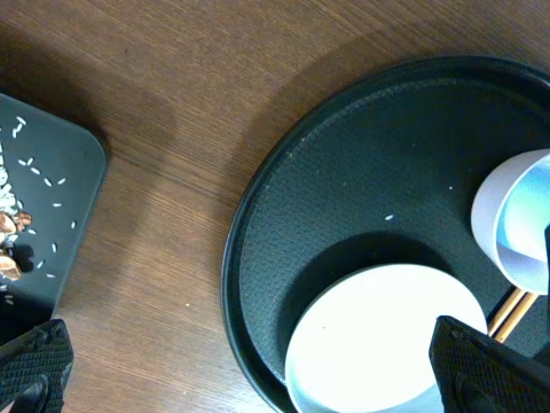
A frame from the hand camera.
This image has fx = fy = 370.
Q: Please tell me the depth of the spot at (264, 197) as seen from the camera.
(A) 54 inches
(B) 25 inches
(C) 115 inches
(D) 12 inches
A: D
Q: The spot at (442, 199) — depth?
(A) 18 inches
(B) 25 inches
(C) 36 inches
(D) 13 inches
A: D
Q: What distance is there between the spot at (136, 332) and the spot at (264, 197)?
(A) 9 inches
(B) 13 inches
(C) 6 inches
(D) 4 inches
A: C
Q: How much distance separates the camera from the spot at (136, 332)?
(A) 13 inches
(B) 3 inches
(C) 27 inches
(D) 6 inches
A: A
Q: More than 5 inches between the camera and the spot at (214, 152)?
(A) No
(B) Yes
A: B
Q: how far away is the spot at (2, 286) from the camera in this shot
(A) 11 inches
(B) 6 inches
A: A
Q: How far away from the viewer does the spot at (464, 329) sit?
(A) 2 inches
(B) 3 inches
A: B
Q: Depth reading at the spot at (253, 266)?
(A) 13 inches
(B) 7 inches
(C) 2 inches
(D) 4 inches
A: A
